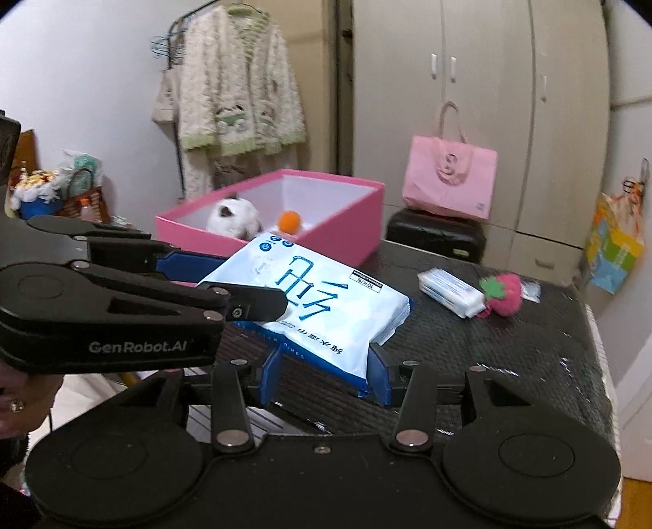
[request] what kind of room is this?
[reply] a room in a home, with wardrobes
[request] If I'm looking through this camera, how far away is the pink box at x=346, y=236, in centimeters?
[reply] Measured from the camera, the pink box at x=346, y=236 is 37.5 centimetres away.
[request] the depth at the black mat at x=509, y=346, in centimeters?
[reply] Along the camera's viewing axis, the black mat at x=509, y=346 is 29.6 centimetres out.
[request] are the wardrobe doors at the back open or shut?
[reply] The wardrobe doors are shut.
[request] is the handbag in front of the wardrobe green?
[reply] No, that handbag is pink.
